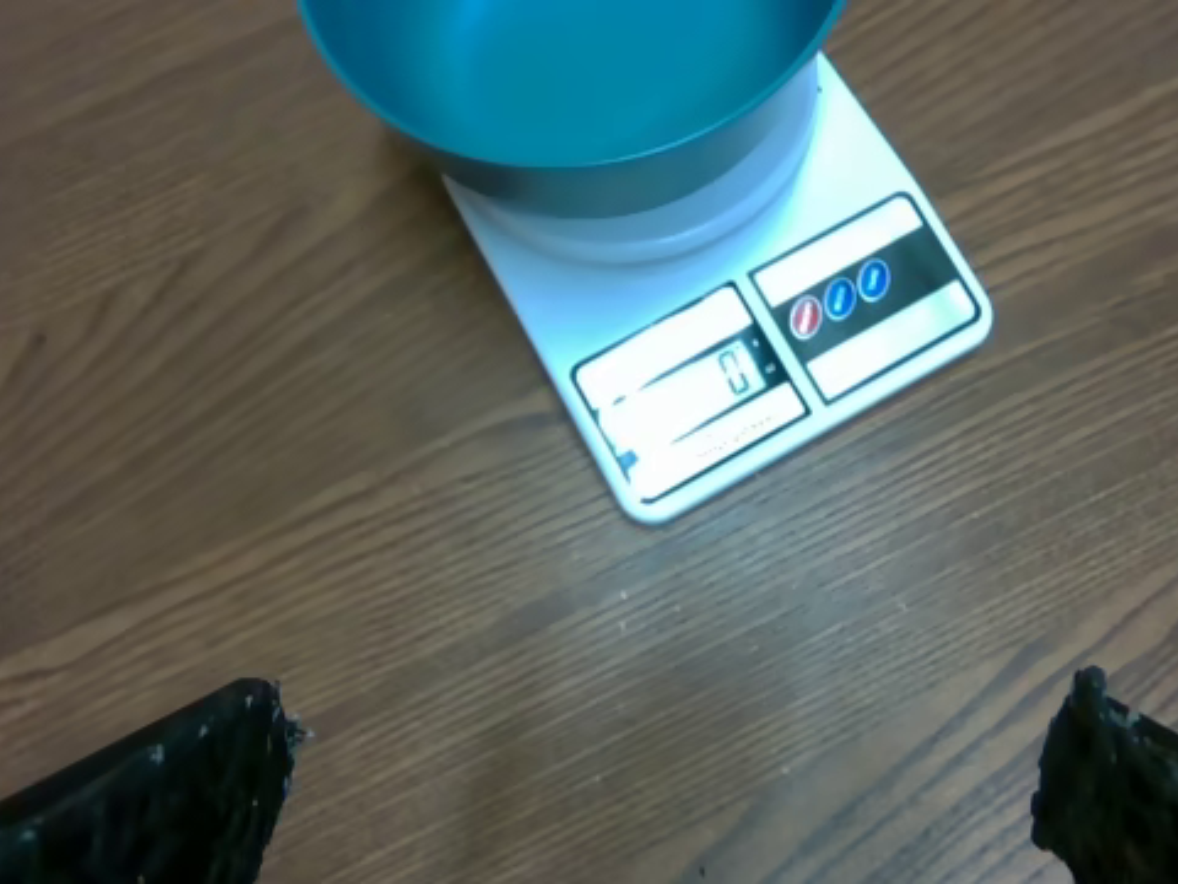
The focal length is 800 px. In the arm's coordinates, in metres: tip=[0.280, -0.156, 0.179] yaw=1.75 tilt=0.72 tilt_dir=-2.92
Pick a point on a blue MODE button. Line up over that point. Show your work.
Blue MODE button: at (874, 271)
Spot straight below the gripper: (691, 685)
Error right in the picture ~ 0.066 m
Error up in the picture ~ 0.144 m
Picture right, in the arm's axes = (cos(yaw), sin(yaw)) = (cos(1.75), sin(1.75)) = (-0.178, 0.984)
Picture up, in the arm's axes = (-sin(yaw), cos(yaw)) = (-0.984, -0.178)
Move = error right * picture right + error up * picture up = 0.066 * (-0.178, 0.984) + 0.144 * (-0.984, -0.178) = (-0.153, 0.039) m
Target = tip + move = (0.280, -0.156) + (-0.153, 0.039) = (0.127, -0.117) m
Distance to move = sqrt((-0.153)**2 + 0.039**2) = 0.158 m
Lined up before the move (within 0.02 m)? 0.158 >= 0.02, so no
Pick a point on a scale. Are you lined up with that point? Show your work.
Scale: at (732, 315)
Spot straight below the gripper: (691, 685)
Error right in the picture ~ 0.015 m
Error up in the picture ~ 0.126 m
Picture right, in the arm's axes = (cos(yaw), sin(yaw)) = (cos(1.75), sin(1.75)) = (-0.178, 0.984)
Picture up, in the arm's axes = (-sin(yaw), cos(yaw)) = (-0.984, -0.178)
Move = error right * picture right + error up * picture up = 0.015 * (-0.178, 0.984) + 0.126 * (-0.984, -0.178) = (-0.127, -0.008) m
Target = tip + move = (0.280, -0.156) + (-0.127, -0.008) = (0.153, -0.164) m
Distance to move = sqrt((-0.127)**2 + (-0.008)**2) = 0.127 m
Lined up (within 0.02 m)? 0.127 >= 0.02, so no
